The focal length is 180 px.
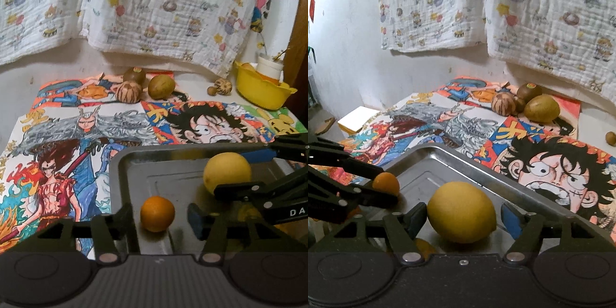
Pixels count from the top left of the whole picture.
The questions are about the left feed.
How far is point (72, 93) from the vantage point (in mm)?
358

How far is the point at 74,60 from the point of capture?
37.5cm

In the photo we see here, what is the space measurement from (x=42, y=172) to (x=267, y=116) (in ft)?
1.790

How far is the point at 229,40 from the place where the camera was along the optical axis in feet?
1.310

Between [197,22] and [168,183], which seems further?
[197,22]

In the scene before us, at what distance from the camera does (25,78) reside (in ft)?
1.144

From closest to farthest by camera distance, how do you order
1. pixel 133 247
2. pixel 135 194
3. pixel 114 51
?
pixel 133 247 < pixel 135 194 < pixel 114 51

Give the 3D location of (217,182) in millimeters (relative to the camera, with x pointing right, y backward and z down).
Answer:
(69, -178, 30)

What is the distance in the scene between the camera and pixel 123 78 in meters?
0.398

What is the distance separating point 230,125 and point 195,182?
19.4 cm

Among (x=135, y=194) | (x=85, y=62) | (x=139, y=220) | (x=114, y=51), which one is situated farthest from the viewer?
(x=85, y=62)

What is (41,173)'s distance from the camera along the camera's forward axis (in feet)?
0.624

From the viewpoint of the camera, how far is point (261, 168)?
256mm

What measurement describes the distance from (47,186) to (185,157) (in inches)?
7.43

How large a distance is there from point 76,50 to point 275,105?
1.898 feet

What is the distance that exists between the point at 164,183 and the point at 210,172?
5.7 centimetres

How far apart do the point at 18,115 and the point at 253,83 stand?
692 mm

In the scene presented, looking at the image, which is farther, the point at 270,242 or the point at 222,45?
the point at 222,45

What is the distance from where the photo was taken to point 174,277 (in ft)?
0.149

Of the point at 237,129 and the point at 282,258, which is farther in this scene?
the point at 237,129

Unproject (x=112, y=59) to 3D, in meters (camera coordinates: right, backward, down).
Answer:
(-0.104, -0.386, -0.237)

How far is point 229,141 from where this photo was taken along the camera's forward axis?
29.8 cm

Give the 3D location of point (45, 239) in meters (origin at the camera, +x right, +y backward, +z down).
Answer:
(-0.051, -0.063, 0.039)
